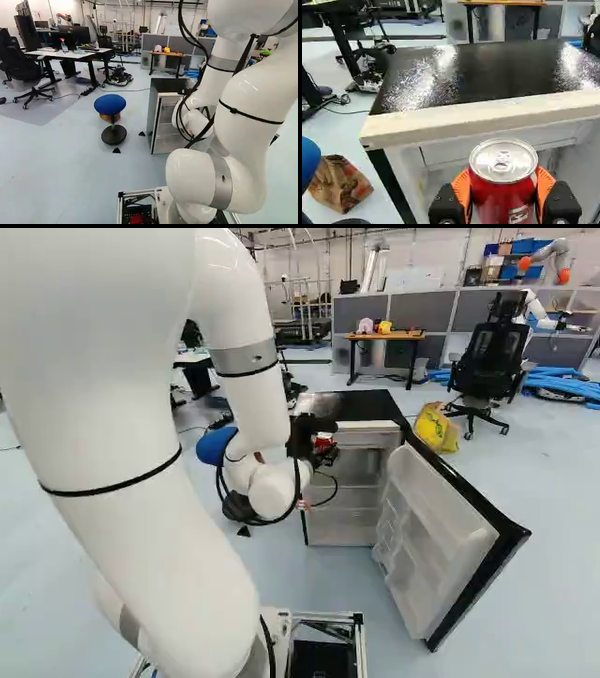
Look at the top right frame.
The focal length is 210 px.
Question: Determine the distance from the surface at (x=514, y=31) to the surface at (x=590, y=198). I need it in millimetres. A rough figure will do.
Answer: About 2950 millimeters.

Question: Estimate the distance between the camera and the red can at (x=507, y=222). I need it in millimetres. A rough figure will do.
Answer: Estimated at 151 millimeters.

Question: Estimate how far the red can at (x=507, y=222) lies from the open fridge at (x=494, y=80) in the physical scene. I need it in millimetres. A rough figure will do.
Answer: approx 271 millimeters

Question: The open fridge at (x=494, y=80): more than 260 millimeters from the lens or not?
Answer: Yes

